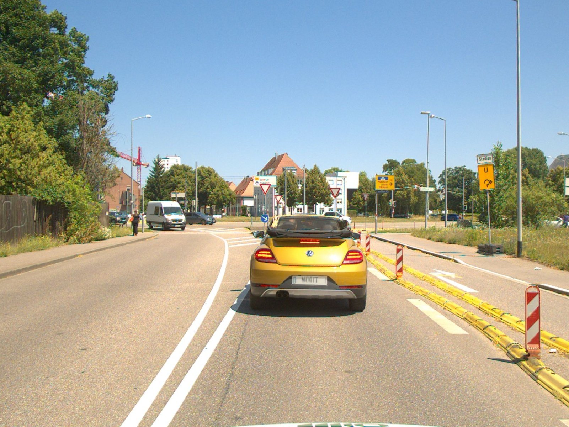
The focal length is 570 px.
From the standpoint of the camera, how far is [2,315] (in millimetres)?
9220

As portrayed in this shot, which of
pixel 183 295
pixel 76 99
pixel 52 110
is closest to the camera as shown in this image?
pixel 183 295

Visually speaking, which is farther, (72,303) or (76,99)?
(76,99)

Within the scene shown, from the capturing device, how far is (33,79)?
34084 millimetres

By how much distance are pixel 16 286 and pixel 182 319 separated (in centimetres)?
642

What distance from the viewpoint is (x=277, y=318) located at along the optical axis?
26.9 ft

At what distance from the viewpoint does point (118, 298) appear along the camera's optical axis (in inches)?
413

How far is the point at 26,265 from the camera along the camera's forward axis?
55.0ft

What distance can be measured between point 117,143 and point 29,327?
1186 inches

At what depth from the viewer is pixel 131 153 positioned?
173ft

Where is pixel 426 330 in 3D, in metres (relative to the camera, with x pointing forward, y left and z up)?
(7.43, -1.86, -1.46)

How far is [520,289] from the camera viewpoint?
11.6 m

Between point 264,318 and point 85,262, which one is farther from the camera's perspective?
point 85,262

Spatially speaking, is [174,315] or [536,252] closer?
[174,315]

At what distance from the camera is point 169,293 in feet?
36.5

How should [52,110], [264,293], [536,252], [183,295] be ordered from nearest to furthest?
[264,293] → [183,295] → [536,252] → [52,110]

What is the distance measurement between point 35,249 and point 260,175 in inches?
936

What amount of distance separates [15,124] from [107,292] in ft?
67.2

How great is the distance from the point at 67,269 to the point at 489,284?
449 inches

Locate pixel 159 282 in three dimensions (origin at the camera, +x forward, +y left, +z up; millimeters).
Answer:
(12872, 2751, -1458)

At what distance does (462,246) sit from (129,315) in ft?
61.9

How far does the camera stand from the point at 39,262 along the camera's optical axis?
1781 cm

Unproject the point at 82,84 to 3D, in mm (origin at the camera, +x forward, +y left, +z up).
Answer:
(40927, 14106, 8583)
